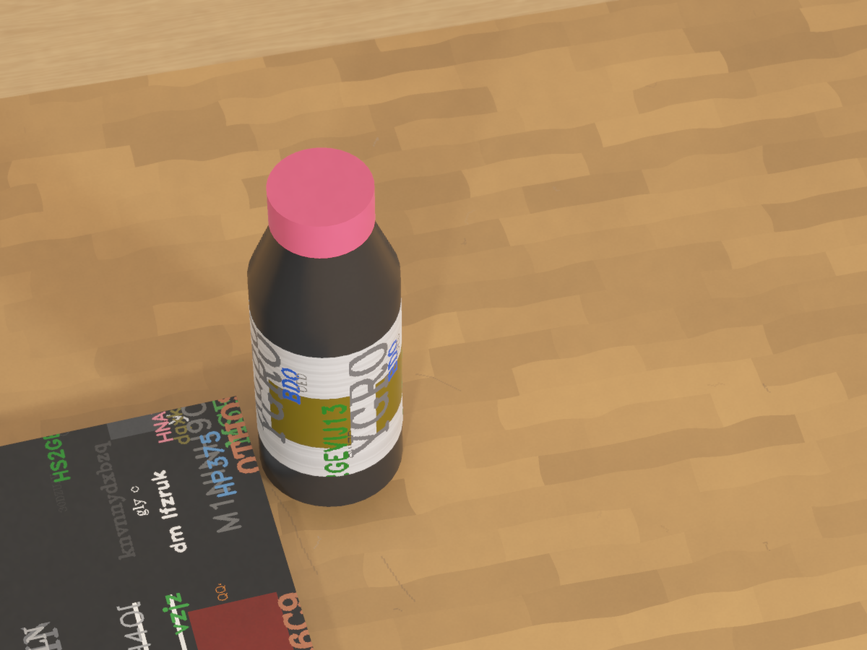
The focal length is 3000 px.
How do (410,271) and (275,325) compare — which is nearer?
(275,325)

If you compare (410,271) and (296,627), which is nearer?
(296,627)

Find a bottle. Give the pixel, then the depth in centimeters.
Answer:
[326, 333], 84.4 centimeters

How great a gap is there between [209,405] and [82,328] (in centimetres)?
5.9

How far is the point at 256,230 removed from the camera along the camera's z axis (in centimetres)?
97.9

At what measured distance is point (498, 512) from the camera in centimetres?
90.4

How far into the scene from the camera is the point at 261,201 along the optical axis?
98.7 cm

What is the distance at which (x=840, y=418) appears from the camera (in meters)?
0.928

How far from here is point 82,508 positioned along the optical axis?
892mm

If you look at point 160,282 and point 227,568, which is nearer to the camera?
point 227,568

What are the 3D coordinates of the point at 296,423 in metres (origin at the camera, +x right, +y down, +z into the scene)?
(-0.040, 0.029, 0.878)

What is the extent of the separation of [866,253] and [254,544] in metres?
0.230

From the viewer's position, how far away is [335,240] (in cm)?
82.6

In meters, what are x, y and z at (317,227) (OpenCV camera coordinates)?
(-0.032, -0.027, 0.821)

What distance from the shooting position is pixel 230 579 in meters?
0.875

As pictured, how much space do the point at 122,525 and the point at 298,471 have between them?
0.055 meters

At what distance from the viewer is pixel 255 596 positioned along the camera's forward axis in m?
0.872
